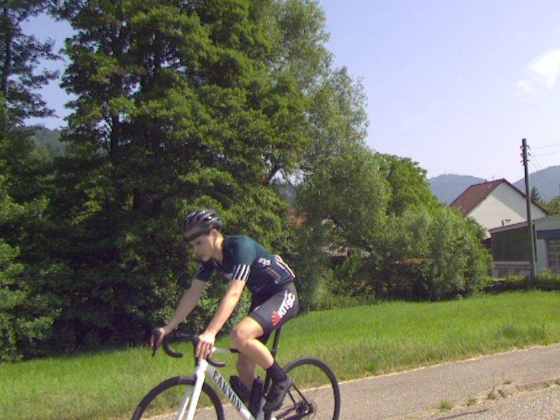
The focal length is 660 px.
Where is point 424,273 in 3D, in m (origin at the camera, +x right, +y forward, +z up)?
(9.34, 42.46, -3.94)

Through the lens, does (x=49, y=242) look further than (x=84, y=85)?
No

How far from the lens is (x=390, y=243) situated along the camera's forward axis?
4633 cm

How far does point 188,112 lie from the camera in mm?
22870

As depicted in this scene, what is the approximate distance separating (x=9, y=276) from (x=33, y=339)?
3564 millimetres

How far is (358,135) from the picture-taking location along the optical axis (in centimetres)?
3825

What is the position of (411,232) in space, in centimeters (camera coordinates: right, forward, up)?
(863, 4305, -145)

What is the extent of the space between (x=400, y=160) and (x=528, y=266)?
15978 mm

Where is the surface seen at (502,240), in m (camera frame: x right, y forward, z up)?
(19.39, 57.25, -2.53)

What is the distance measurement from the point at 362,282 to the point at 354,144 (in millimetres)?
10613

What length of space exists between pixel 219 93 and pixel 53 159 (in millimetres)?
9512

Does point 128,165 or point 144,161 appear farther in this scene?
point 128,165

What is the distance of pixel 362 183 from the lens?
119 ft

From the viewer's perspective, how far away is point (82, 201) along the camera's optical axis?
91.9ft

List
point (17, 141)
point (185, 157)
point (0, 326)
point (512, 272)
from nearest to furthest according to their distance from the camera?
point (0, 326)
point (17, 141)
point (185, 157)
point (512, 272)

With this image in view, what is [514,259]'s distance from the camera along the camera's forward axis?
55624mm

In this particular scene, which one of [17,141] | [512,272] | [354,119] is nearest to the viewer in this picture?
[17,141]

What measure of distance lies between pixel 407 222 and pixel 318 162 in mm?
11315

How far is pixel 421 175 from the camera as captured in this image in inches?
2574

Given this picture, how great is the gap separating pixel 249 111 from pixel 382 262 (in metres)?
20.3

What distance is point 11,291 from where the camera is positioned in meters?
23.3

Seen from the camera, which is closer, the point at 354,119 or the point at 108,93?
the point at 108,93

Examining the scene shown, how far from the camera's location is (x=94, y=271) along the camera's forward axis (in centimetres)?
2472
